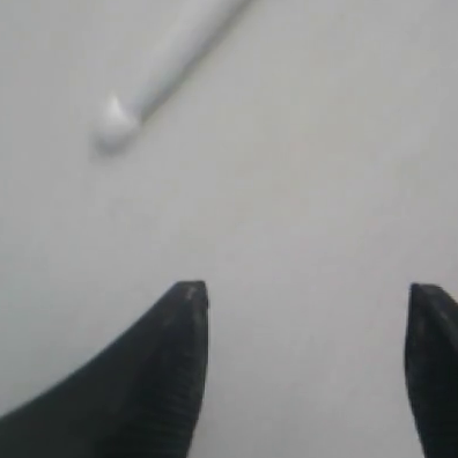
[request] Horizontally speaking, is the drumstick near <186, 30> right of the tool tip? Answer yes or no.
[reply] no
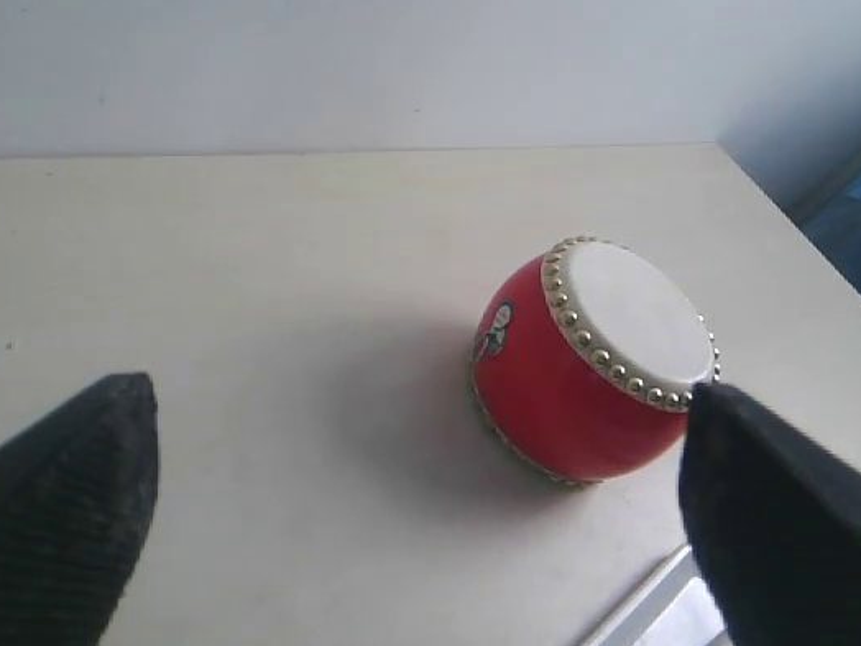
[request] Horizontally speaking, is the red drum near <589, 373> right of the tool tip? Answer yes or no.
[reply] yes
